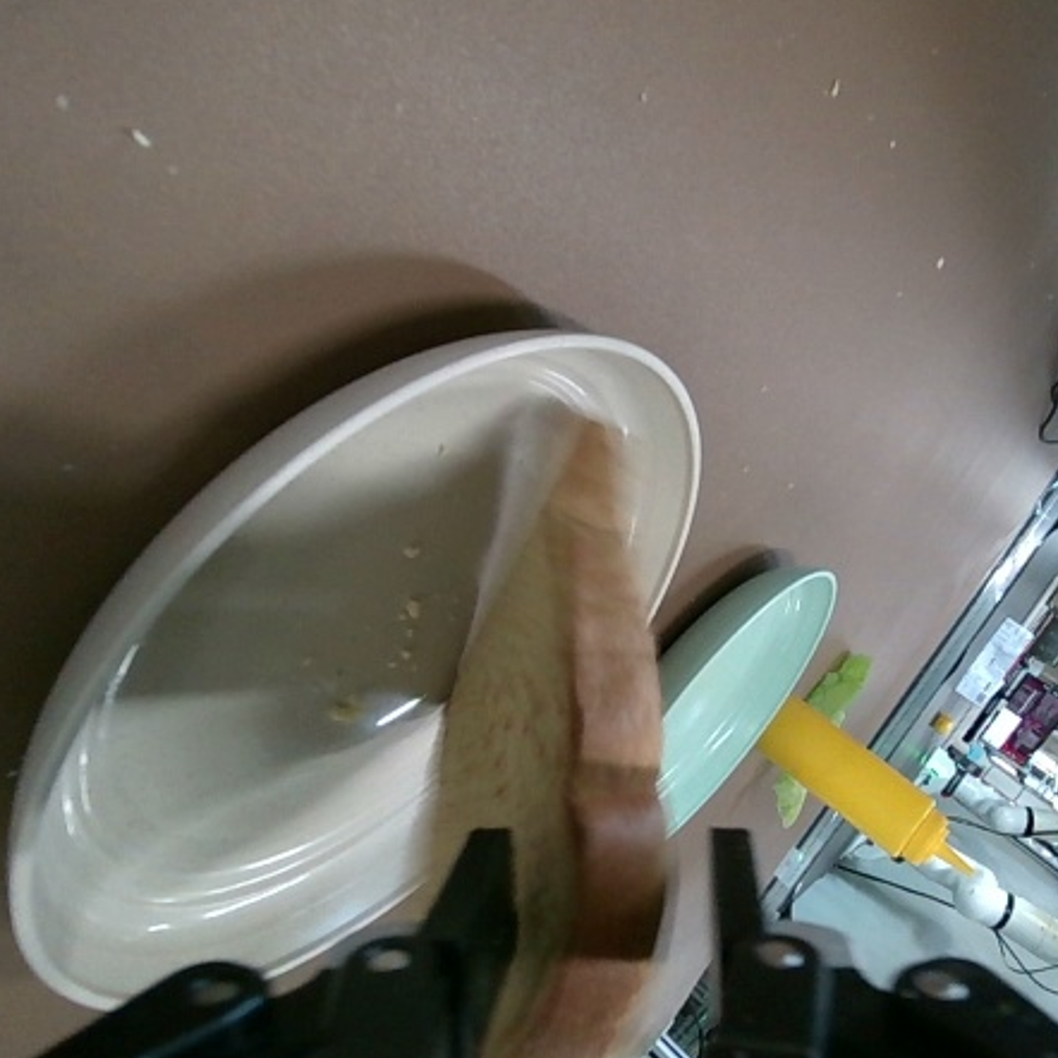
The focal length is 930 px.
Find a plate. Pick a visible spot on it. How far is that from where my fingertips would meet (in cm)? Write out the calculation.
Where the fingertips would meet: at (610, 880), depth ≈ 16.4 cm
Plate: at (211, 807), depth ≈ 22.1 cm
Ahead = object depth − fingertip depth = 22.1 − 16.4 = 5.7 cm
Right of the fingertips ≈ -9.9 cm
Down from the fingertips ≈ 0.4 cm
Straight-line distance = √(ahead² + right² + down²) = √(5.7² + (-9.9)² + 0.4²) = 11.4 cm
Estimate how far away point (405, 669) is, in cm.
25.7
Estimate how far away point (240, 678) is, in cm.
20.5
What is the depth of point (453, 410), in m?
0.208
